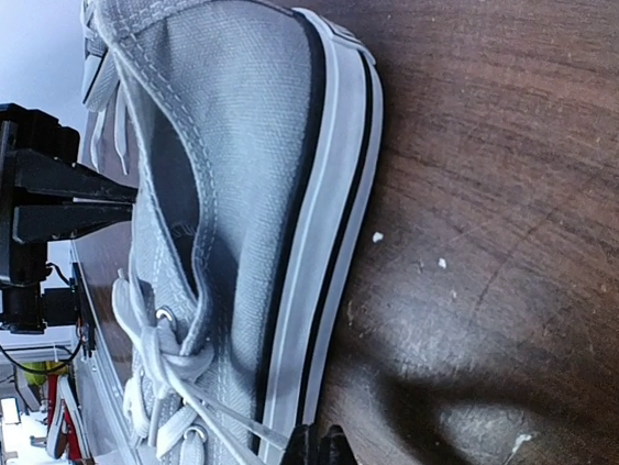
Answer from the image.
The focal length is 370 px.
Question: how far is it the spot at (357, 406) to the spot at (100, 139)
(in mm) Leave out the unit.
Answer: 469

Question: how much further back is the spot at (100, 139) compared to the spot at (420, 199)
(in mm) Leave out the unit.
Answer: 336

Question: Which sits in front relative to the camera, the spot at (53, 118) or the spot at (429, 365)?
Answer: spot at (429, 365)

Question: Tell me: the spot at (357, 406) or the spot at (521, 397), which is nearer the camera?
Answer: spot at (521, 397)

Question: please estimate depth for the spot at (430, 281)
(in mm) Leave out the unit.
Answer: 91

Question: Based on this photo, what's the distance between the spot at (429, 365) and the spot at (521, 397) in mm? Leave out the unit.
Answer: 26

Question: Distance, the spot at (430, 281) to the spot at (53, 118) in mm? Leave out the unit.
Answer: 231

